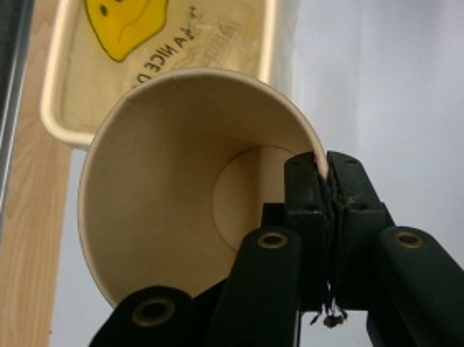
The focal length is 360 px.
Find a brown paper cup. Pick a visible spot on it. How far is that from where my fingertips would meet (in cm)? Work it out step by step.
Where the fingertips would meet: pixel (316, 195), depth ≈ 11.4 cm
Brown paper cup: pixel (202, 134), depth ≈ 16.5 cm
Forward = object depth - fingertip depth = 16.5 - 11.4 = 5.1 cm
Right of the fingertips ≈ -4.8 cm
Down from the fingertips ≈ -2.5 cm
Distance = √(forward² + right² + down²) = √(5.1² + (-4.8)² + (-2.5)²) = 7.4 cm
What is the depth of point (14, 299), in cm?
41.4
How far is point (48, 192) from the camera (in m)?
0.427
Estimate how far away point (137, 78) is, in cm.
34.5
